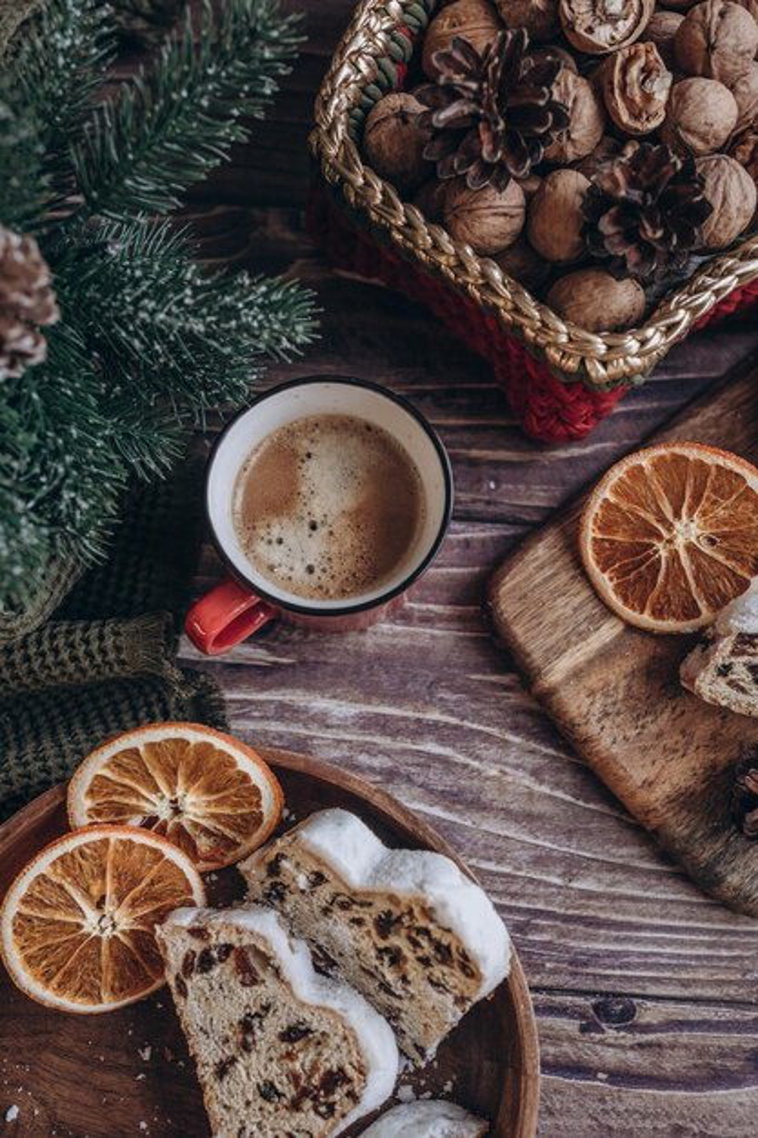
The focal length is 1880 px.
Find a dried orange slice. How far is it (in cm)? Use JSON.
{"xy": [180, 791], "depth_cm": 62.8}
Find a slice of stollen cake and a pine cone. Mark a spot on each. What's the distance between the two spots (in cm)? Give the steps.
Slice of stollen cake: at (386, 922), depth ≈ 60.5 cm
Pine cone: at (491, 109), depth ≈ 58.5 cm
Offset in the image plane ≈ 25.8 cm
Depth offset = 60.5 - 58.5 = 2.0 cm
Straight-line distance = √(offset in the image plane² + depth offset²) = √(25.8² + 2.0²) = 25.9 cm
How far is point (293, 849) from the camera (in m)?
0.611
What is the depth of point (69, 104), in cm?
52.7
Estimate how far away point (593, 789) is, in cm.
66.8
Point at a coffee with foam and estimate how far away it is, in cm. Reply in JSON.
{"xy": [329, 508], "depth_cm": 65.1}
